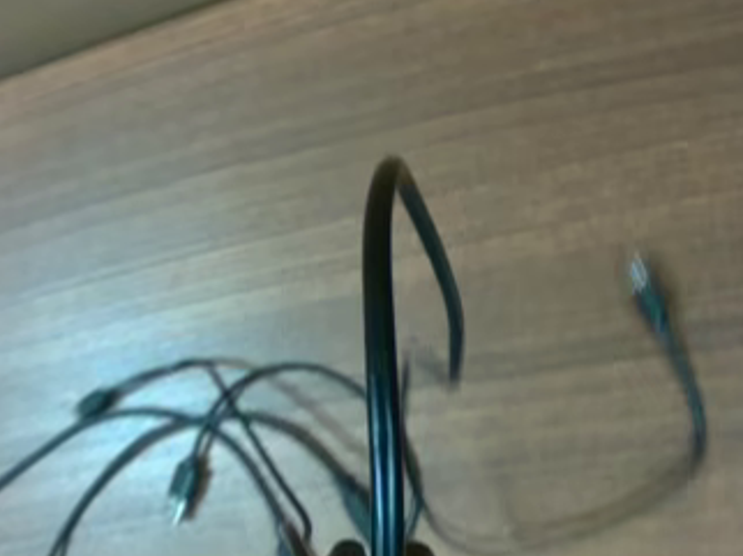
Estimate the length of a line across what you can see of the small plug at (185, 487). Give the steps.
Actual size ~ 3.8 cm
Edge pixels: (176, 523), (195, 454)
Size in pixels = sqrt((195 - 176)**2 + (523 - 454)**2) = 72 px
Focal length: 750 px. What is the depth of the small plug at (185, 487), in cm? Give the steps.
Distance from the camera = focal length * actual size / size in pixels = 750 * 3.8 / 72 = 39.6 cm
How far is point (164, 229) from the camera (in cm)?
41.4
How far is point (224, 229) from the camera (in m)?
0.403
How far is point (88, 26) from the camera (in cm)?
43.4
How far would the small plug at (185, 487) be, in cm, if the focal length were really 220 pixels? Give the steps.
Distance from the camera = focal length * actual size / size in pixels = 220 * 3.8 / 72 = 11.6 cm
